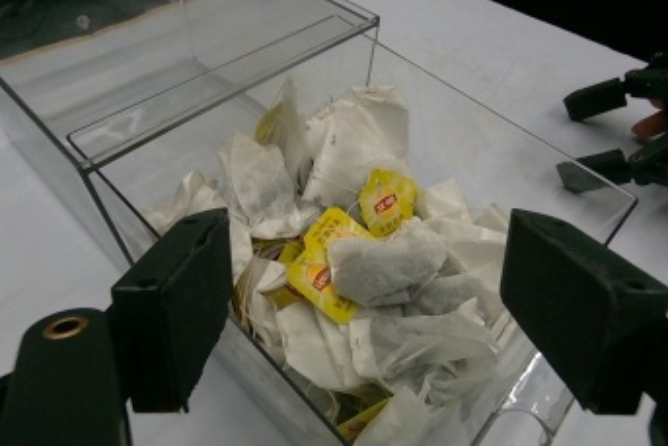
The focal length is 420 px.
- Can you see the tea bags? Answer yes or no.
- Yes
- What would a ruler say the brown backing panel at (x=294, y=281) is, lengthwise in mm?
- Not in the image
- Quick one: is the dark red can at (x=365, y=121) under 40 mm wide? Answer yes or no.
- Not found
